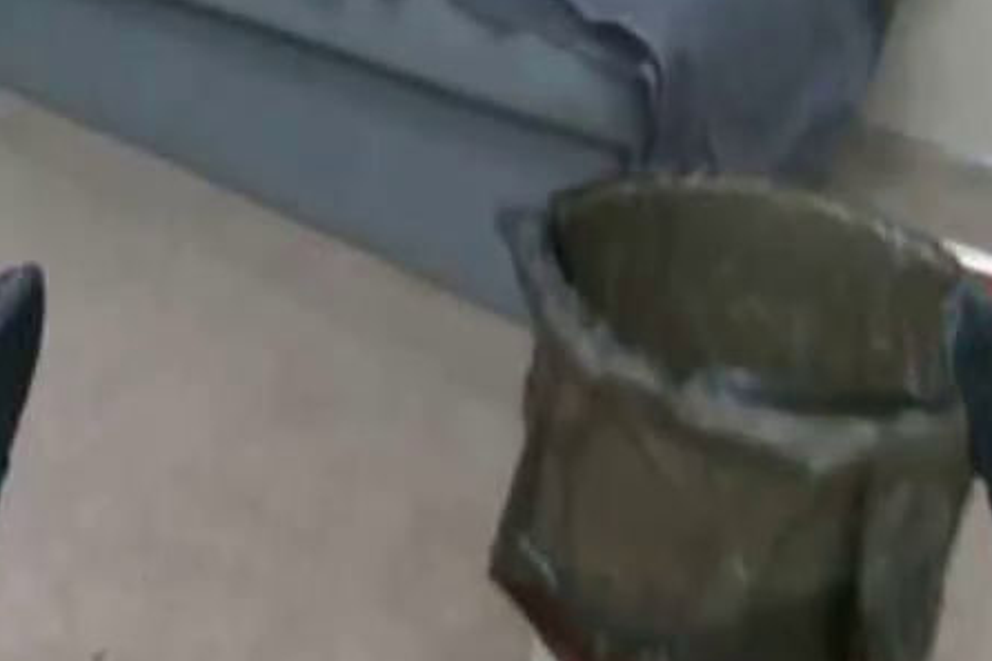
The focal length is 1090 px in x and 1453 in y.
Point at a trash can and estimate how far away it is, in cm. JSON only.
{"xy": [744, 466], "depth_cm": 46.5}
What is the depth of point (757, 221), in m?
0.66
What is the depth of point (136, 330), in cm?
107.2
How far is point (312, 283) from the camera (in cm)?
115.8
